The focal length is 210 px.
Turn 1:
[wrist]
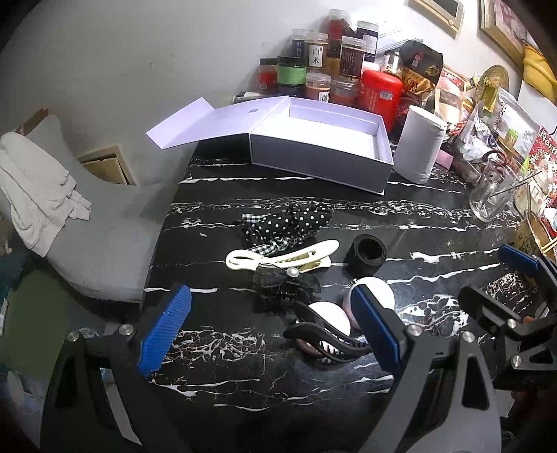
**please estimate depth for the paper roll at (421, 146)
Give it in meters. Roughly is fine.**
0.29

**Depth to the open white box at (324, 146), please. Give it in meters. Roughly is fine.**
0.30

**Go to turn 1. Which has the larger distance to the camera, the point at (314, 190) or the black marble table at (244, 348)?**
point at (314, 190)

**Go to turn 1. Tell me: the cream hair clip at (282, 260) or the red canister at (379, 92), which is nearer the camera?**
cream hair clip

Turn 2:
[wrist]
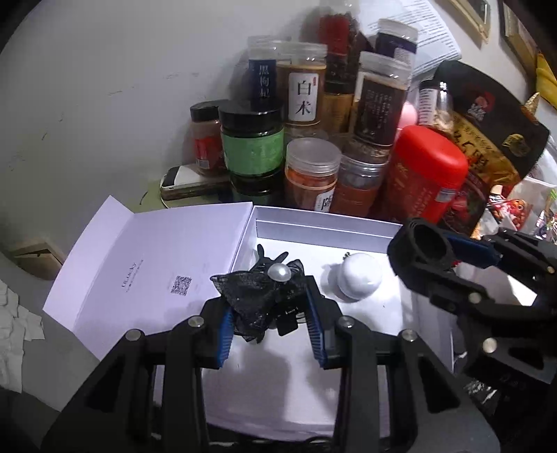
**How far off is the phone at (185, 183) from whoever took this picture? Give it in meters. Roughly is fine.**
0.31

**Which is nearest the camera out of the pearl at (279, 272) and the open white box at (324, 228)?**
pearl

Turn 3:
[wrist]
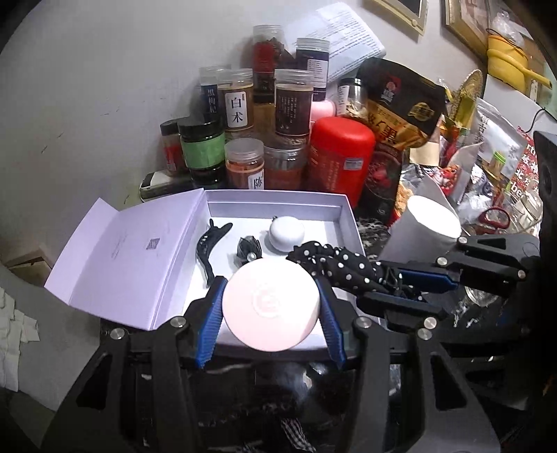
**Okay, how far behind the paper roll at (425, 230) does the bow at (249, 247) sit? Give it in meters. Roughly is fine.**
0.09

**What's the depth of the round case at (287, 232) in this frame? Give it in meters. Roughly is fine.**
0.29

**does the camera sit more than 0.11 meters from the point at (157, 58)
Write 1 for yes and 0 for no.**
1

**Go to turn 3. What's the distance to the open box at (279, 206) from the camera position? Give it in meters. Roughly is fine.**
0.34

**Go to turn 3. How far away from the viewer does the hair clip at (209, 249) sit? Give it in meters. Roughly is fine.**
0.29

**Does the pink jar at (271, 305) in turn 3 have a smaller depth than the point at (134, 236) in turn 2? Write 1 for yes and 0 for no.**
1

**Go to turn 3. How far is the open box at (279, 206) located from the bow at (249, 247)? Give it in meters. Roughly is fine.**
0.10

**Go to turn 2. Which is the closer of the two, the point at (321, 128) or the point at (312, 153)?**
point at (312, 153)

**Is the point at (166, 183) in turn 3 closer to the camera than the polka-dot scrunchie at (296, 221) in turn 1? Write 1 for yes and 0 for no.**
0

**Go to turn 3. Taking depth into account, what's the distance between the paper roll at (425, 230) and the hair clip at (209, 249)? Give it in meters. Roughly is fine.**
0.27

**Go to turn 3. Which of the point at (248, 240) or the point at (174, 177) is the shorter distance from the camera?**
point at (248, 240)

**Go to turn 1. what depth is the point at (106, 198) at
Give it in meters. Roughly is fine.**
0.62

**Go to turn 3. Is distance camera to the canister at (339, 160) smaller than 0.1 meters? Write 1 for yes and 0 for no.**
0

